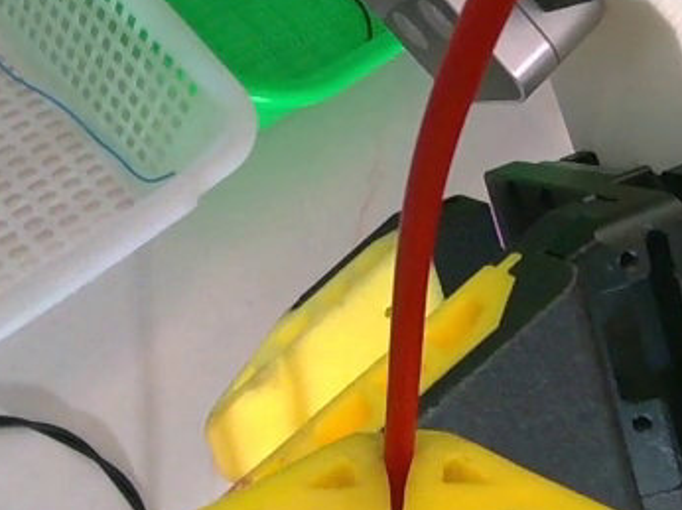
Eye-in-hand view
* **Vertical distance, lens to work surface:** 433 mm
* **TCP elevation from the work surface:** 342 mm
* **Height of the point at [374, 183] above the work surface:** 0 mm
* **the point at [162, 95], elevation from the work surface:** 68 mm
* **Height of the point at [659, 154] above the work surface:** 332 mm
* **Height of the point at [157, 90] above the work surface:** 68 mm
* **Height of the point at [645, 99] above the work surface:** 339 mm
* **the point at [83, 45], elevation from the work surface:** 46 mm
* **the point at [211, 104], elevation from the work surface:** 95 mm
